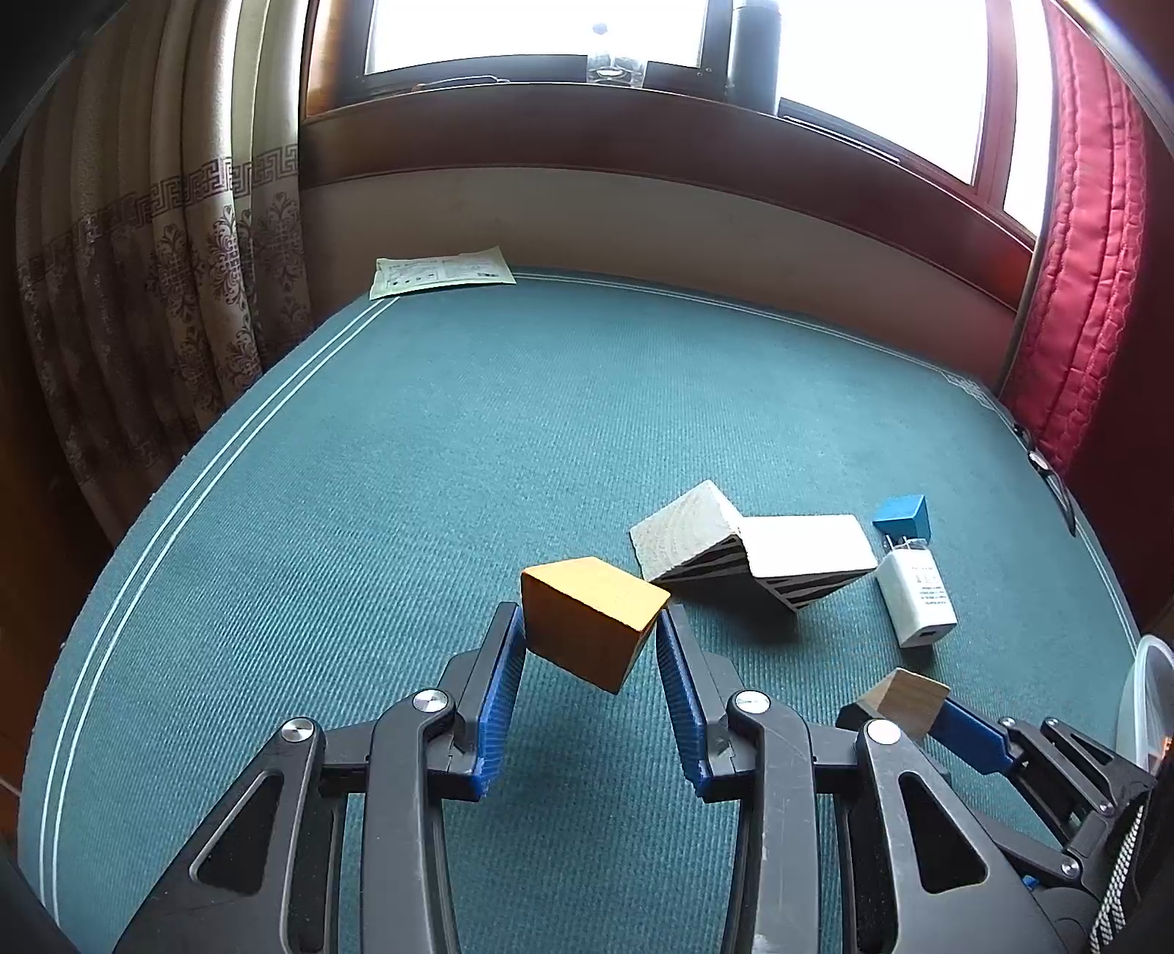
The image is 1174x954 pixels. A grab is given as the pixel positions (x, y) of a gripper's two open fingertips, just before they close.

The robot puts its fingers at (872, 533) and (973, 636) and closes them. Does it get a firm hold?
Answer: No

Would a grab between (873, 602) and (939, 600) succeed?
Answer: Yes

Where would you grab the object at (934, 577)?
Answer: [[856, 546], [963, 653]]

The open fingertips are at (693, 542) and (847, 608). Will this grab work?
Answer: No

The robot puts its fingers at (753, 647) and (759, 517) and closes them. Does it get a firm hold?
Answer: Yes

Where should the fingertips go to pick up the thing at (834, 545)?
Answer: [[745, 511], [751, 642]]

